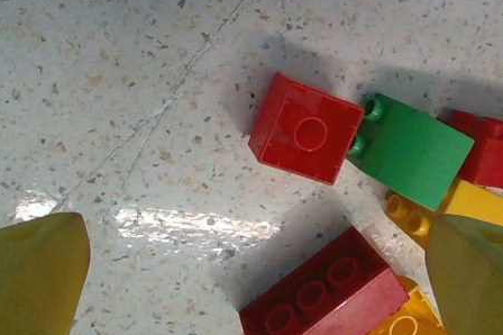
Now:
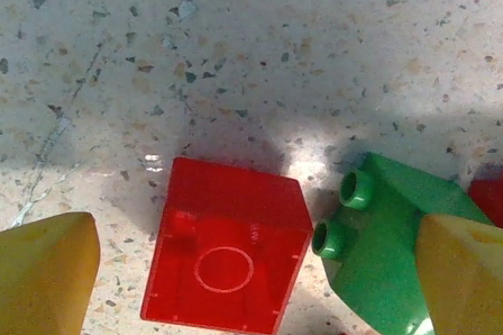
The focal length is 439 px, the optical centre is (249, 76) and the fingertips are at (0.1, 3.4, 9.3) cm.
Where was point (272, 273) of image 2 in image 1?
[337, 139]
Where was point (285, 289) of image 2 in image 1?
[344, 150]
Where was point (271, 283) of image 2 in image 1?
[336, 146]
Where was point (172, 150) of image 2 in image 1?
[268, 73]
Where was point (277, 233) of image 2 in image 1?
[344, 109]
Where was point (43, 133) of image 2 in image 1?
[193, 50]
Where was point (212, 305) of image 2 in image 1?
[301, 158]
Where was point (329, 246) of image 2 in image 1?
[356, 145]
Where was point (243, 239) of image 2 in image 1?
[323, 115]
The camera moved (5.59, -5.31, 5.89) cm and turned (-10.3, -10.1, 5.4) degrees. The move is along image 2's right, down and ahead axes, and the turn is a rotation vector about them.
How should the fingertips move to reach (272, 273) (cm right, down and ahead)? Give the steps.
Same point in image 1: (337, 139)
Lens distortion: small
With the camera's turn undone = (337, 139) rotated by (10.3, 10.1, -5.4) degrees = (422, 48)
Parallax in y = 48 - 273 = -225 px
Pixels from centre = 48 - 76 = -28 px
Depth = (focal length * move down - pixels from centre * move ahead) / parallax = (439 * (-5.31) - (-28) * 5.89) / (-225) = (-2331.09 - (-164.92)) / (-225) = -2166.17 / (-225) = 9.6 cm
Right of the camera = (x - centre x) * depth / focal length = (272 - 249) * 9.6 / 439 = 0.5 cm
Down from the camera = (y - centre y) * depth / focal length = (273 - 76) * 9.6 / 439 = 4.3 cm
Offset = (right, down, depth) - fingertips = (0.5, 4.3, 9.6) - (0.1, 3.4, 9.3) = (0.4, 0.9, 0.3) cm
Between the fingers? yes
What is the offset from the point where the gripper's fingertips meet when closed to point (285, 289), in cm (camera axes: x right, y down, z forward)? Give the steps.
Same point in image 1: (344, 150)
Lens distortion: small
With the camera's turn undone = (344, 150) rotated by (10.3, 10.1, -5.4) degrees = (431, 59)
Parallax in y = 59 - 289 = -230 px
Pixels from centre = 59 - 76 = -17 px
Depth = (focal length * move down - pixels from centre * move ahead) / parallax = (439 * (-5.31) - (-17) * 5.89) / (-230) = (-2331.09 - (-100.13)) / (-230) = -2230.96 / (-230) = 9.7 cm
Right of the camera = (x - centre x) * depth / focal length = (285 - 249) * 9.7 / 439 = 0.8 cm
Down from the camera = (y - centre y) * depth / focal length = (289 - 76) * 9.7 / 439 = 4.7 cm
Offset = (right, down, depth) - fingertips = (0.8, 4.7, 9.7) - (0.1, 3.4, 9.3) = (0.7, 1.3, 0.4) cm
Between the fingers? maybe
